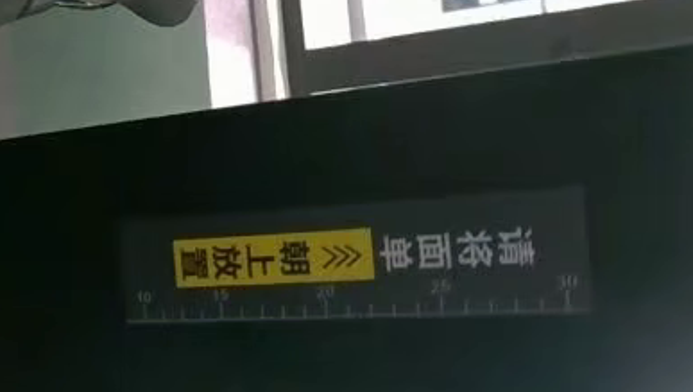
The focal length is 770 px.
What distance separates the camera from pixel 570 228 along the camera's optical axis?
0.979ft

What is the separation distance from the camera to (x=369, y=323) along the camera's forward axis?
32.2cm

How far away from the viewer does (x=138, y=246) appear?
1.144 feet

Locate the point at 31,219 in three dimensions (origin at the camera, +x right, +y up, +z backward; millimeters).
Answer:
(-152, -11, -364)

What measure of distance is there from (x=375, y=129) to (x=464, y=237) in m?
0.056

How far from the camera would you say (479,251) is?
1.011ft

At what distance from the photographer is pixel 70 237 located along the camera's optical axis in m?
0.358

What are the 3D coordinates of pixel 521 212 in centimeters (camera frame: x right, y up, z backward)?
(6.7, -0.6, -30.3)

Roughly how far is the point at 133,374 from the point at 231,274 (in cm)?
7.0

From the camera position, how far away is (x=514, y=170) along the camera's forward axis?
11.89 inches

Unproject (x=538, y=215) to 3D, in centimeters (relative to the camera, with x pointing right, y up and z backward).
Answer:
(7.3, -0.7, -30.1)

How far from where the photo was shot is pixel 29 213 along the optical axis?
14.32 inches

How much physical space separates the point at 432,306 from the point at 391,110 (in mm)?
81

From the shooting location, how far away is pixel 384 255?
1.045 feet

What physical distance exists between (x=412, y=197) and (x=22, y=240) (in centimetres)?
19.2

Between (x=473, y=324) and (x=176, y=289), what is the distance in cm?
13.1

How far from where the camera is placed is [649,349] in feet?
0.968

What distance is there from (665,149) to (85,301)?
0.257 m
